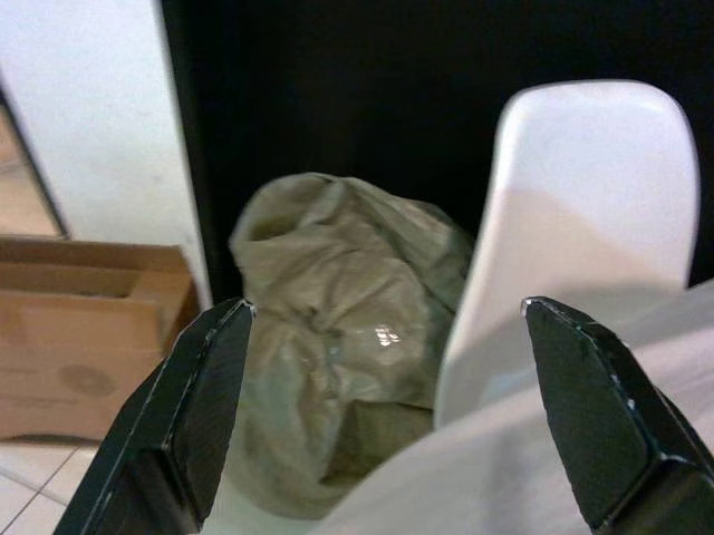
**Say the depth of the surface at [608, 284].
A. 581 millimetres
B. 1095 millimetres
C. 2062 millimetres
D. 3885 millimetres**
A

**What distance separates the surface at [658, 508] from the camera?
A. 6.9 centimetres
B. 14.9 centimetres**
A

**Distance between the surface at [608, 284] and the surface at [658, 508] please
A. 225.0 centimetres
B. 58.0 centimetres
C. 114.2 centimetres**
B

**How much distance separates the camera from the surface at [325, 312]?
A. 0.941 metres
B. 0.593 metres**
B

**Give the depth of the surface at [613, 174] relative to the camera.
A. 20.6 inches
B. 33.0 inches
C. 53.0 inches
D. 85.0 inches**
A

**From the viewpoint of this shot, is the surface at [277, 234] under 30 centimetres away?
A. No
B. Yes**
A

